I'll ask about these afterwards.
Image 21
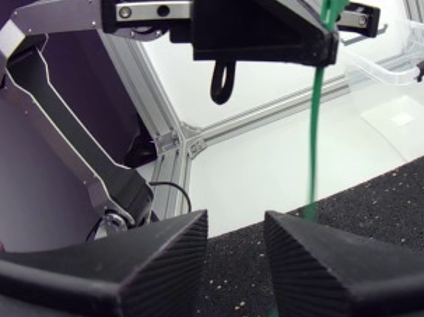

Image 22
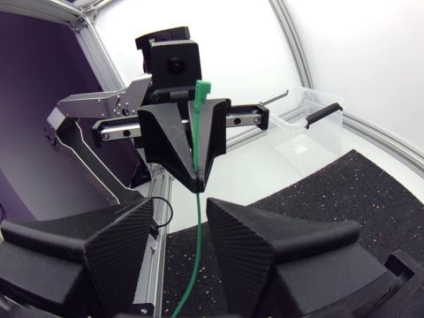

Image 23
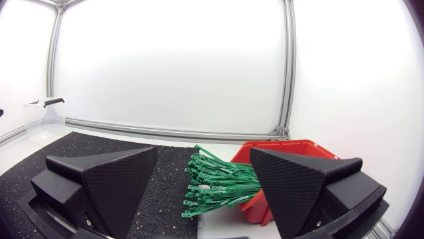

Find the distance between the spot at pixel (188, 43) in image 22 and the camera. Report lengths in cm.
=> I'd say 15.4 cm.
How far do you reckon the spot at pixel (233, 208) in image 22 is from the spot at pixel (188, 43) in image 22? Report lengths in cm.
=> About 14.4 cm.
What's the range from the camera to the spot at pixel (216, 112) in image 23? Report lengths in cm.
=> Close to 62.9 cm.
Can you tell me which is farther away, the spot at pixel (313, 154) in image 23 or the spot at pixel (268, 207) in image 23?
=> The spot at pixel (313, 154) in image 23 is farther.
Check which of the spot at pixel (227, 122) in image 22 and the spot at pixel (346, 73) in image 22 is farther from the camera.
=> I'd go with the spot at pixel (346, 73) in image 22.
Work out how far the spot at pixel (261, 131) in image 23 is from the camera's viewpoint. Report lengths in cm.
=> It's 65.2 cm away.
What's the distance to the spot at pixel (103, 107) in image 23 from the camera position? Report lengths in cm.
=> Roughly 61.0 cm from the viewpoint.
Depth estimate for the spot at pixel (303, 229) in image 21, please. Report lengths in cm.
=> Approximately 7.8 cm.
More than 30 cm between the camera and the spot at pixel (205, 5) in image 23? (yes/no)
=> yes
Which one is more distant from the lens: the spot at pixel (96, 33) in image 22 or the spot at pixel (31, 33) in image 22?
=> My answer is the spot at pixel (31, 33) in image 22.
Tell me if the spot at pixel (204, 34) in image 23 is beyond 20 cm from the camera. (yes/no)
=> yes
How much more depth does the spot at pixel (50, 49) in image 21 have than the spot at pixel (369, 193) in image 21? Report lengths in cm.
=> Around 158.5 cm deeper.
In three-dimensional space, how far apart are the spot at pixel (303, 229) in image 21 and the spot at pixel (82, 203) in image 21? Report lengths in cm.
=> Roughly 208.2 cm in a straight line.
